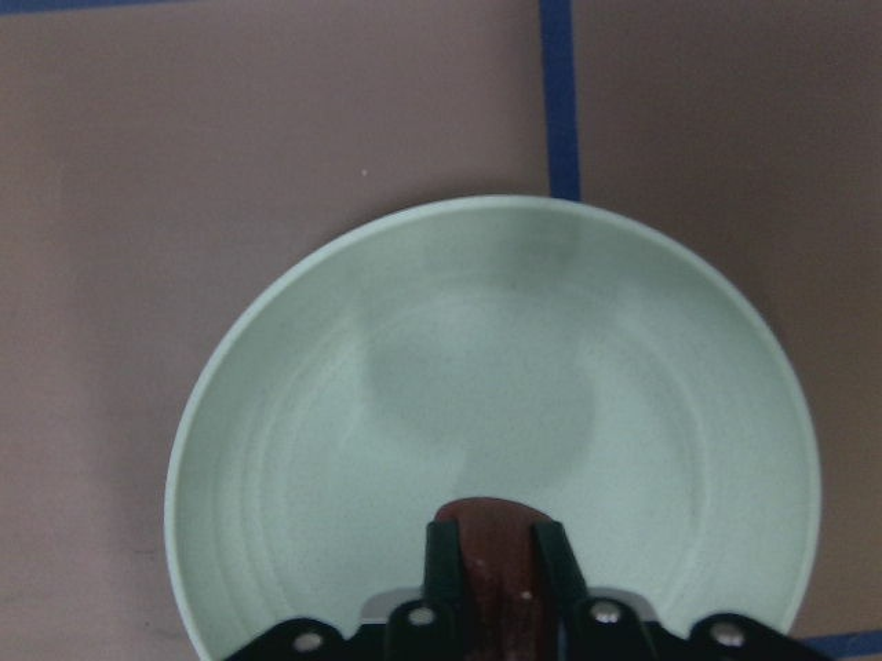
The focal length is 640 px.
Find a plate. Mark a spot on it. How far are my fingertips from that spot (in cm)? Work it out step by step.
Where the fingertips would meet: pixel (494, 561), depth: about 16.0 cm
Plate: pixel (538, 351), depth: about 21.0 cm
Forward = object depth - fingertip depth = 21.0 - 16.0 = 5.0 cm
Right of the fingertips: about 1.8 cm
Down from the fingertips: about -5.1 cm
Straight-line distance = sqrt(forward^2 + right^2 + down^2) = sqrt(5.0^2 + 1.8^2 + (-5.1)^2) = 7.4 cm
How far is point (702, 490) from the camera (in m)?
0.218
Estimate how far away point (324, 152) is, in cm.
20.0
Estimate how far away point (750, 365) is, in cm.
19.7
